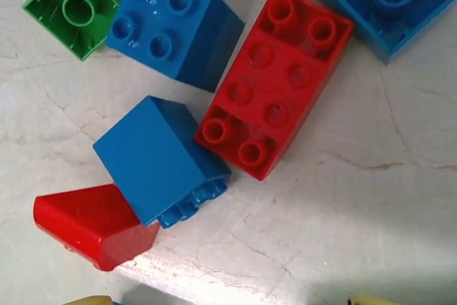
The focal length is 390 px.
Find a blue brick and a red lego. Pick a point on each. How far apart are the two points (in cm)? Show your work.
Blue brick: pixel (173, 24), depth ≈ 13.0 cm
Red lego: pixel (290, 54), depth ≈ 13.7 cm
Difference in the image plane ≈ 4.1 cm
Depth difference = 13.7 - 13.0 = 0.7 cm
Total distance = √(difference in the image plane² + depth difference²) = √(4.1² + 0.7²) = 4.2 cm
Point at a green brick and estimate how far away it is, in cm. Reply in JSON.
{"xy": [76, 3], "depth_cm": 16.5}
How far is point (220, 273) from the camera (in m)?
0.172
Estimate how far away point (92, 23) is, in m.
0.169
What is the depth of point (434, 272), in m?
0.144
